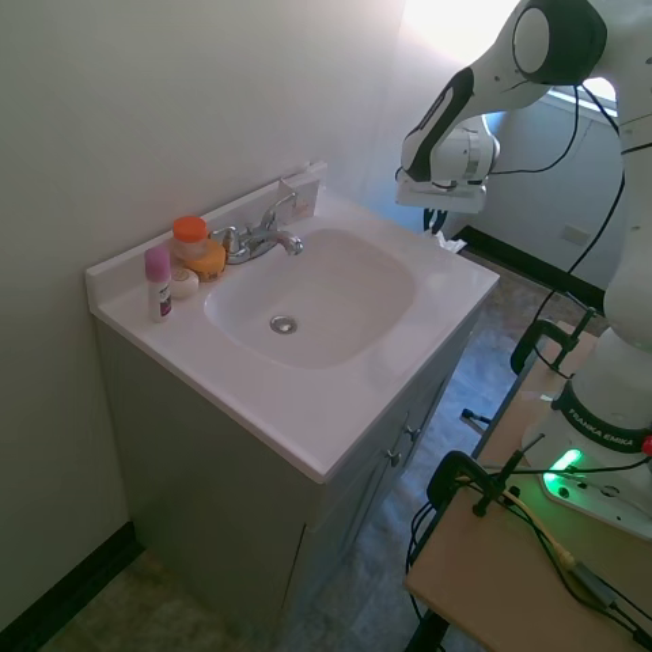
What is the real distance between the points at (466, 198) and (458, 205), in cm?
2.3
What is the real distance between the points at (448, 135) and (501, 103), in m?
0.10
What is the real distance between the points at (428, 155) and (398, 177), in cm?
22.1
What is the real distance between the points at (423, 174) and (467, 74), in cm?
19.6
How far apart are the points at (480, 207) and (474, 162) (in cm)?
20.9
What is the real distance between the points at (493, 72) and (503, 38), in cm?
4.6
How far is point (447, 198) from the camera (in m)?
1.18
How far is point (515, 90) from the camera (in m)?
0.79
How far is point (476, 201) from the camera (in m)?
1.17
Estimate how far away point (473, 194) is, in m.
1.17
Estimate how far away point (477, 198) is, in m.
1.17
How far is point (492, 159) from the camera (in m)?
0.99
